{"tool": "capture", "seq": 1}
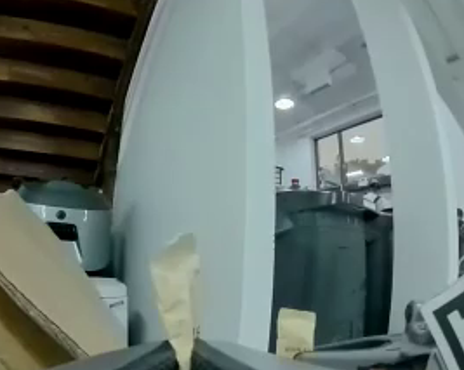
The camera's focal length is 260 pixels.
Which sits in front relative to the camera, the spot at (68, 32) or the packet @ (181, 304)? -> packet @ (181, 304)
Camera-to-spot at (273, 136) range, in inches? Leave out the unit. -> 27.8
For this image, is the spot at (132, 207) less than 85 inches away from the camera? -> yes
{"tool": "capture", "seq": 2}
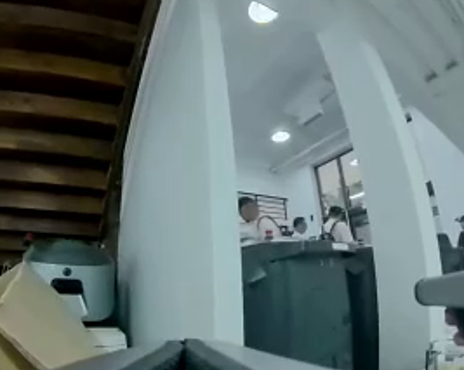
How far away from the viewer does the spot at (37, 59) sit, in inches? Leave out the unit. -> 49.2
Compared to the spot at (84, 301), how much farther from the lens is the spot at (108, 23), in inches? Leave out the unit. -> 10.8
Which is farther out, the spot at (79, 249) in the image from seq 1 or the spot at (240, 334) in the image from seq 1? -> spot at (79, 249) in the image from seq 1
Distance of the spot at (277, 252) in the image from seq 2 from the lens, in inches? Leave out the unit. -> 35.4
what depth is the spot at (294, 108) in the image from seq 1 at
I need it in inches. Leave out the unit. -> 273.7
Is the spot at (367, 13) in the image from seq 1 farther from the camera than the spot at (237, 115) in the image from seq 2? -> no
